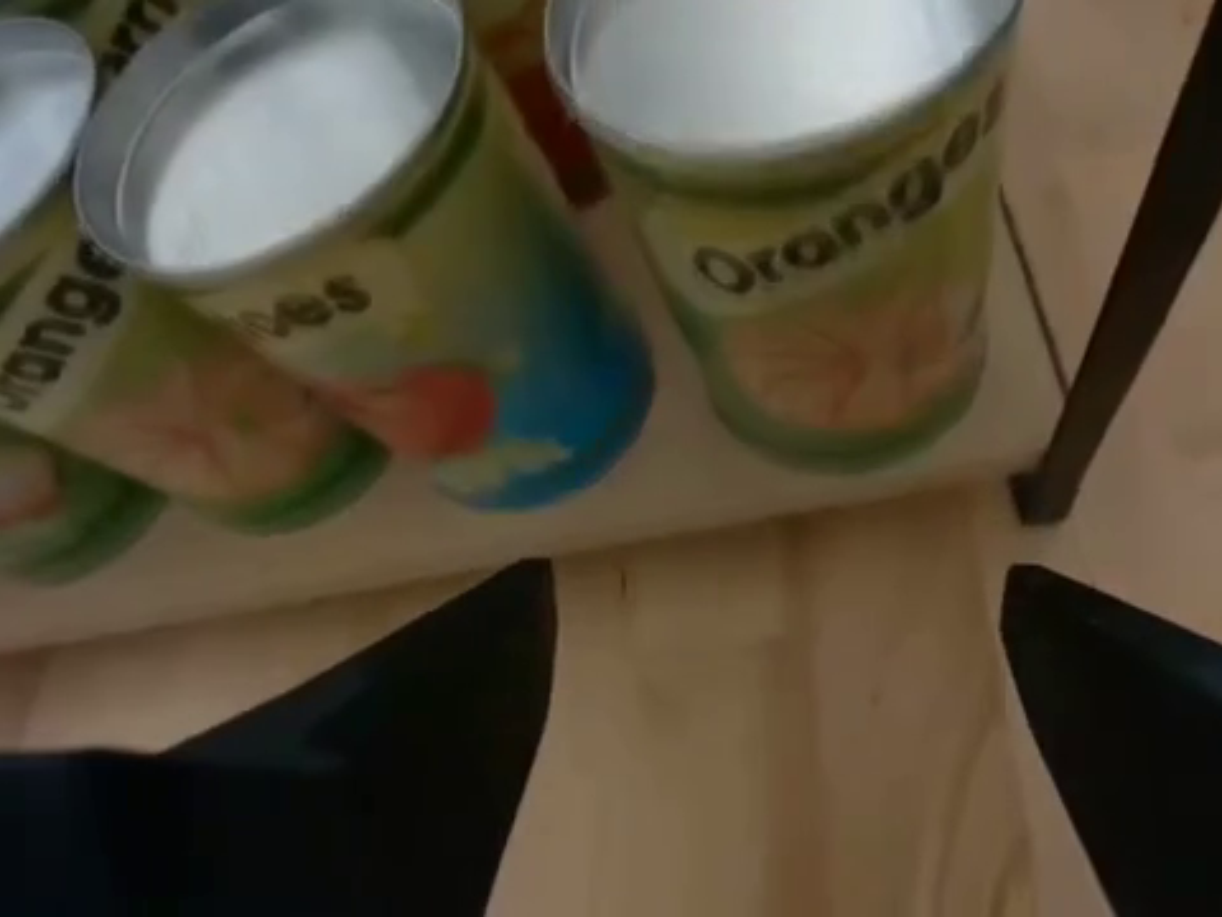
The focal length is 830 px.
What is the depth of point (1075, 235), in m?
0.25
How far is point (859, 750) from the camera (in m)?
0.21
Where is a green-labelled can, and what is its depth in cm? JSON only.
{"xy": [47, 342], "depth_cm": 14.1}
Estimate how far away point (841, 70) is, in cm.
11.5
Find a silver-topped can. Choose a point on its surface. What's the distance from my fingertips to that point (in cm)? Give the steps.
Where the fingertips would meet: at (800, 611), depth: about 11.0 cm
Silver-topped can: at (314, 189), depth: about 12.8 cm
Ahead = object depth - fingertip depth = 12.8 - 11.0 = 1.8 cm
Right of the fingertips: about -7.4 cm
Down from the fingertips: about -6.2 cm
Straight-line distance = sqrt(ahead^2 + right^2 + down^2) = sqrt(1.8^2 + (-7.4)^2 + (-6.2)^2) = 9.8 cm
